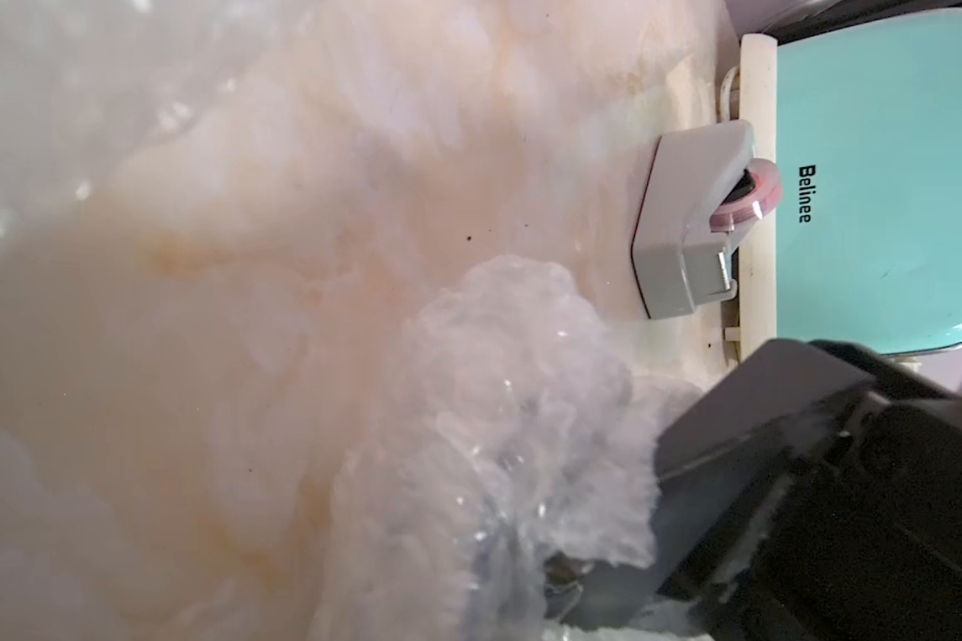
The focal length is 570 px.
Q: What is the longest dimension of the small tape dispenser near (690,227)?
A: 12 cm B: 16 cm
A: A
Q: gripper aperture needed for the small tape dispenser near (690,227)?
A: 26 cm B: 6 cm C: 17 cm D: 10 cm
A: B
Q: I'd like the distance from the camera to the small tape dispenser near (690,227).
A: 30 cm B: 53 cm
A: A
